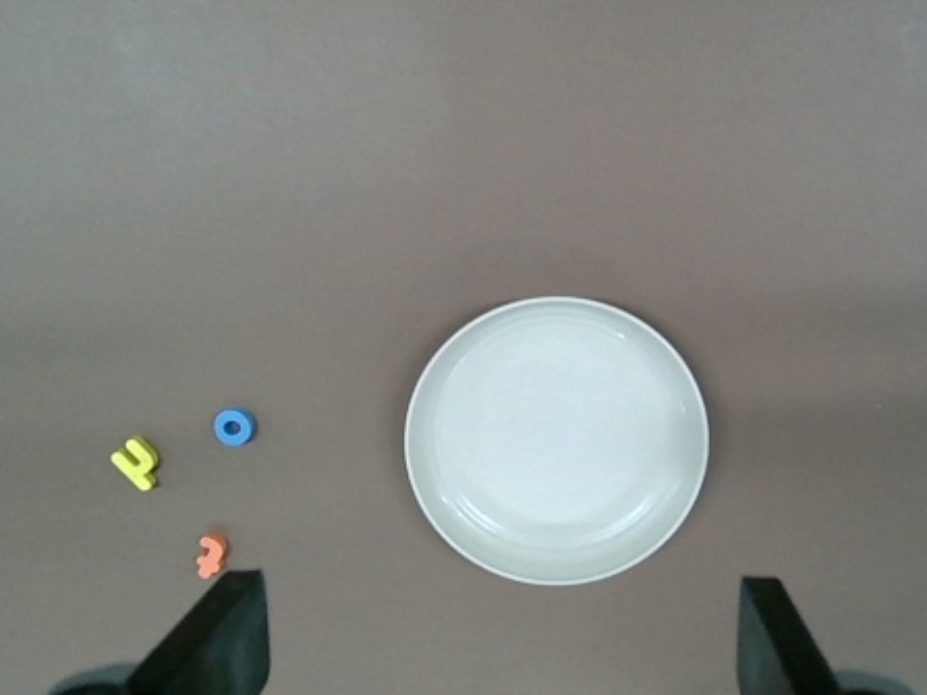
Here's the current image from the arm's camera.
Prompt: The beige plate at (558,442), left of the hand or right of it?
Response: Right

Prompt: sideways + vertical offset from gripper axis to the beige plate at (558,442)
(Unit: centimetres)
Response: Right: 1.2 centimeters / down: 7.9 centimeters

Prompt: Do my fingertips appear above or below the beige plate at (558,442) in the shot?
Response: Below

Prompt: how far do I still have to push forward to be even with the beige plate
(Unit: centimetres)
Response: Approx. 37.3 centimeters

